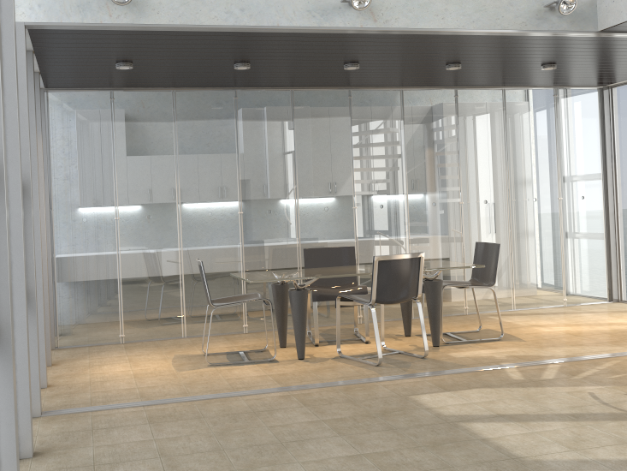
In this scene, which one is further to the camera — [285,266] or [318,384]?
[285,266]

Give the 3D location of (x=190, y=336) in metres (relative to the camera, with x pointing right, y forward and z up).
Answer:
(-1.34, 8.20, -1.10)

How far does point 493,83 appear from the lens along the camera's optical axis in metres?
8.89

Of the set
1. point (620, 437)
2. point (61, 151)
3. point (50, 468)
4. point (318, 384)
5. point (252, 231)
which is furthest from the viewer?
point (252, 231)

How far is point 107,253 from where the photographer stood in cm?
788

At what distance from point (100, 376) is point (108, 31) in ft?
9.40

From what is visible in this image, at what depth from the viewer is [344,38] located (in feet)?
19.9

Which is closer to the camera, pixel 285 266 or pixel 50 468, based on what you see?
pixel 50 468

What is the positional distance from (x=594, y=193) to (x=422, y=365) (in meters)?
4.45

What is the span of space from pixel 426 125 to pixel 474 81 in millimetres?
729

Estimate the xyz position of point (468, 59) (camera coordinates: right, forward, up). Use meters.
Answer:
(1.48, 7.30, 1.68)

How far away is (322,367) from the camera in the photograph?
21.1 feet

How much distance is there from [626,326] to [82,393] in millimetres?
5404

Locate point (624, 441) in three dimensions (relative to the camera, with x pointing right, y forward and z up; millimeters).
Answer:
(1684, 4277, -1115)

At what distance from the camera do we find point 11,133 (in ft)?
13.7

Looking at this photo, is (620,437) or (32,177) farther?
(32,177)

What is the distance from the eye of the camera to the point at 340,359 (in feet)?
22.2

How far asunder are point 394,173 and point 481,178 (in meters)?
1.10

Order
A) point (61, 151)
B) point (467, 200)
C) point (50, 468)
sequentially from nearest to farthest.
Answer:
point (50, 468) → point (61, 151) → point (467, 200)

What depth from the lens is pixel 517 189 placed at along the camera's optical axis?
9.34 m

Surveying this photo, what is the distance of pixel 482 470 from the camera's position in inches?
153

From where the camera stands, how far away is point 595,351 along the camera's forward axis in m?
6.74

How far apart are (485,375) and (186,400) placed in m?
2.29
